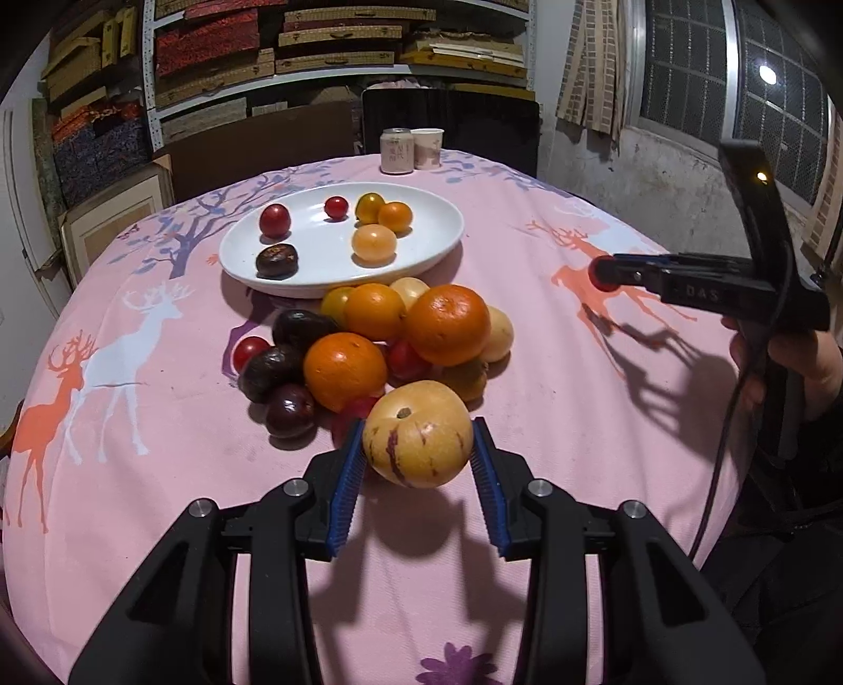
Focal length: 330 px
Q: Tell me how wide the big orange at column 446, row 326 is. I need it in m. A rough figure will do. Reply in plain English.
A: For the big orange at column 446, row 326, the width is 0.04 m.
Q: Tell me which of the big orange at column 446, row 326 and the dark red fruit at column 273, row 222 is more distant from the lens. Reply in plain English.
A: As for the big orange at column 446, row 326 and the dark red fruit at column 273, row 222, the farther away is the dark red fruit.
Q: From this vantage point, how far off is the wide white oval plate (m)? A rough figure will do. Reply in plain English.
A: In camera coordinates, the wide white oval plate has a depth of 0.33 m.
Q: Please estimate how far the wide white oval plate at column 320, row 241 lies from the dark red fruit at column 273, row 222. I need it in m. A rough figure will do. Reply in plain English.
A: The real-world distance between the wide white oval plate at column 320, row 241 and the dark red fruit at column 273, row 222 is approximately 0.06 m.
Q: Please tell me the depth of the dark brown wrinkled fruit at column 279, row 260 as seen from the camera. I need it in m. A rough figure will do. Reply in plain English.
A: The dark brown wrinkled fruit at column 279, row 260 is at a depth of 0.26 m.
